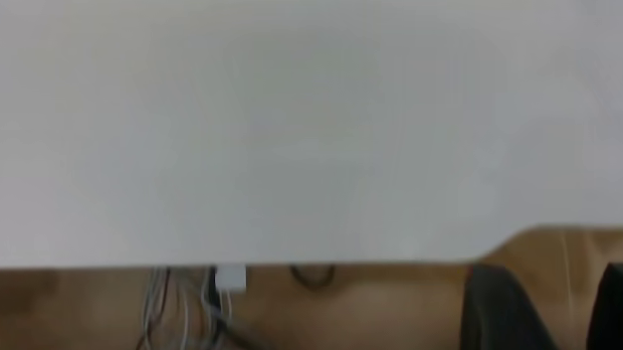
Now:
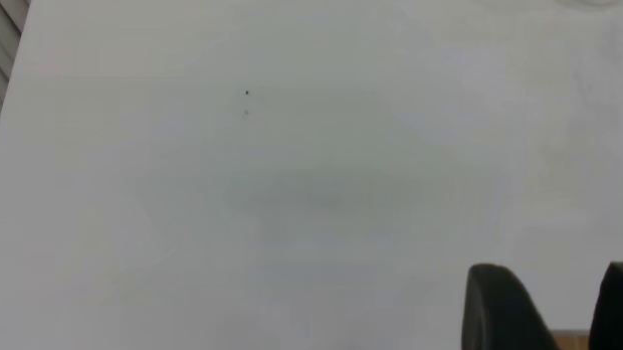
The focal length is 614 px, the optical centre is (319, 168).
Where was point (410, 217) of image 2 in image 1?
[402, 111]
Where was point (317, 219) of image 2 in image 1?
[303, 116]
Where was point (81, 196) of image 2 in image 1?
[49, 94]
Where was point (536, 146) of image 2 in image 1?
[538, 28]
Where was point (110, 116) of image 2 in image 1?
[70, 2]
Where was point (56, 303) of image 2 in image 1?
[36, 208]
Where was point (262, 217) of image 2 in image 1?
[246, 115]
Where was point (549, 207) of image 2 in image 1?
[548, 96]
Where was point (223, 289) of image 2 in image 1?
[209, 190]
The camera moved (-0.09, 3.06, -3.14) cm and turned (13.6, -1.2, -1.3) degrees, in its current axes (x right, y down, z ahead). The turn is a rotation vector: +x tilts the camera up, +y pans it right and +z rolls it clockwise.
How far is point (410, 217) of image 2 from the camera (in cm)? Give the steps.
In image 1: (402, 111)
Lens distortion: small
With the camera's turn undone = (402, 111) rotated by (-13.6, 1.2, 1.3) degrees = (415, 260)
Disparity in y = 260 − 217 = 43 px
Pixels from centre = 260 − 168 = 92 px
Depth = (focal length × move down − pixels from centre × move ahead) ÷ disparity = (614 × 3.06 − 92 × (-3.14)) ÷ 43 = (1878.84 − (-288.88)) ÷ 43 = 2167.72 ÷ 43 = 50.4 cm
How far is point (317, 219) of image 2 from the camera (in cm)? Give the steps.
In image 1: (303, 116)
Lens distortion: small
With the camera's turn undone = (303, 116) rotated by (-13.6, 1.2, 1.3) degrees = (315, 262)
Disparity in y = 262 − 219 = 43 px
Pixels from centre = 262 − 168 = 94 px
Depth = (focal length × move down − pixels from centre × move ahead) ÷ disparity = (614 × 3.06 − 94 × (-3.14)) ÷ 43 = (1878.84 − (-295.16)) ÷ 43 = 2174 ÷ 43 = 50.6 cm
